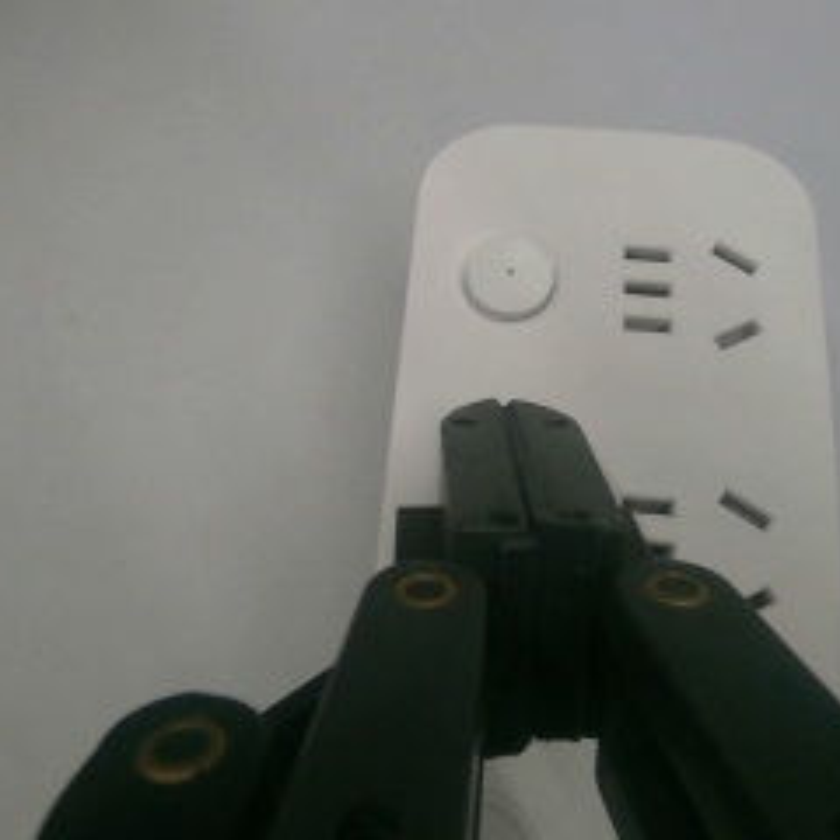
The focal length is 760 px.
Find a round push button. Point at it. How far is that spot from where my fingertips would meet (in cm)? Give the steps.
Where the fingertips would meet: at (478, 463), depth ≈ 11.2 cm
Round push button: at (509, 274), depth ≈ 12.1 cm
Ahead = object depth - fingertip depth = 12.1 - 11.2 = 0.9 cm
Right of the fingertips ≈ 0.6 cm
Down from the fingertips ≈ -2.9 cm
Distance = √(ahead² + right² + down²) = √(0.9² + 0.6² + (-2.9)²) = 3.1 cm
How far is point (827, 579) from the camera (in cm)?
10.7
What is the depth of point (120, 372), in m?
0.152
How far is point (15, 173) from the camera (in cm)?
16.7
